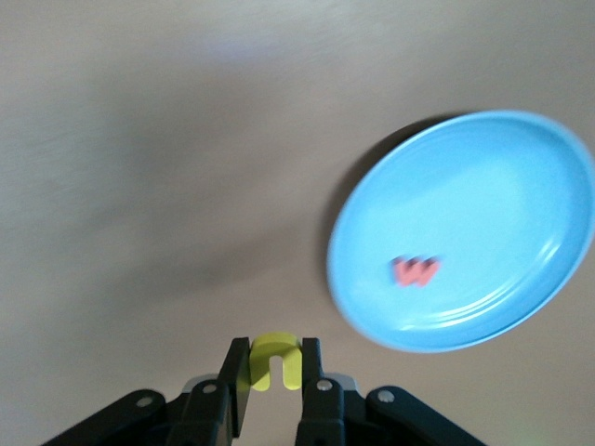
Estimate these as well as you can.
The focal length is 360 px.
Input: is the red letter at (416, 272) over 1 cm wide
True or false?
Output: true
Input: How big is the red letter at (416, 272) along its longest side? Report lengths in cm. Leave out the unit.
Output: 3.5
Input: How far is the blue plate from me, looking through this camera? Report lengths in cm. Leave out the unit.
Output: 26.0
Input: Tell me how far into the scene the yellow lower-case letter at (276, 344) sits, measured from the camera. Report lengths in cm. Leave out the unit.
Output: 14.9
